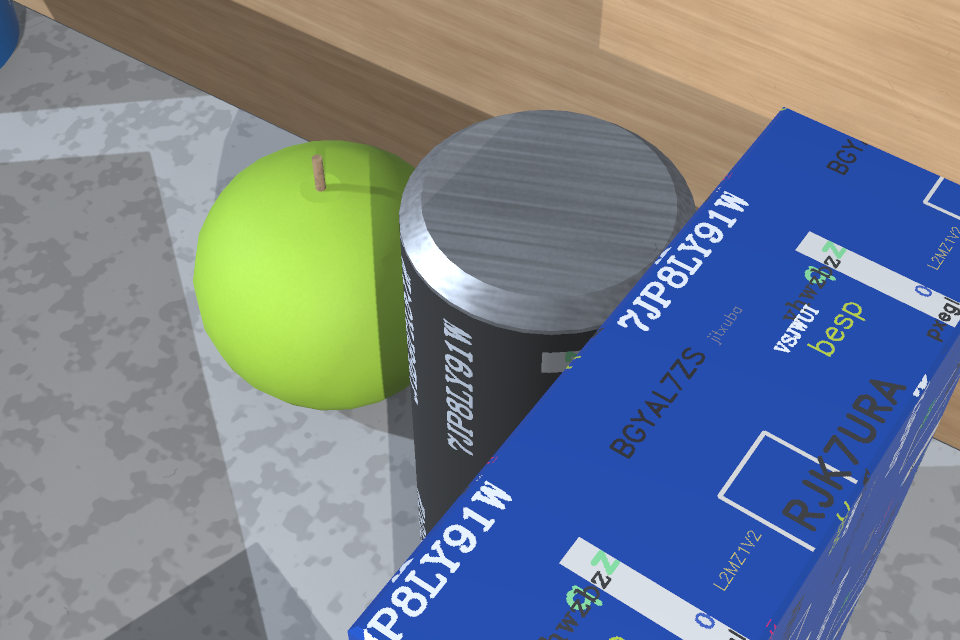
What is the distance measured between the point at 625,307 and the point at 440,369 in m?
0.090

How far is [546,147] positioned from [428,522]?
9.8 centimetres

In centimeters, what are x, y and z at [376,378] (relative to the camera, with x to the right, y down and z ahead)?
(-2.6, 1.5, 34.7)

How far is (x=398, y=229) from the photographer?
0.340 m

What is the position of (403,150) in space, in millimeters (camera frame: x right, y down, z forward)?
(-57, -126, 1038)

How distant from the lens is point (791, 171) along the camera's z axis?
7.21 inches

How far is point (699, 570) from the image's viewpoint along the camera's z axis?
0.147 meters

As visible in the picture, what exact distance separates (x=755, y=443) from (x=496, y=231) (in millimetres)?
93

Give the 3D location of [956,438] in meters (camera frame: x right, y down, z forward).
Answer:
(0.312, 0.077, 0.914)

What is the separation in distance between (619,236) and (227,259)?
0.433ft

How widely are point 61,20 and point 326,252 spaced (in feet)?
3.083

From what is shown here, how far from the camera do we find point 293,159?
0.350m

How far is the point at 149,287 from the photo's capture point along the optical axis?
0.407m

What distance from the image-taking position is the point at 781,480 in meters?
0.154

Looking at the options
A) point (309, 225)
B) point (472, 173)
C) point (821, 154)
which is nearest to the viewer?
point (821, 154)

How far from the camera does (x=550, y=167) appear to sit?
25.0cm

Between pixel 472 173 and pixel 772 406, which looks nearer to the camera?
pixel 772 406

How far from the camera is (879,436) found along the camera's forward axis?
157mm

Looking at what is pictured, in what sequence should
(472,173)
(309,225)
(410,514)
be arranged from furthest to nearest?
(410,514), (309,225), (472,173)

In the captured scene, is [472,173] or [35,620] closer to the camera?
[472,173]

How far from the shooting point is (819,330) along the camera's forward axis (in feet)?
0.547

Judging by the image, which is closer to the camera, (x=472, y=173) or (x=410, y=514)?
(x=472, y=173)

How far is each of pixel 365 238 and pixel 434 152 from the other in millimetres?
83
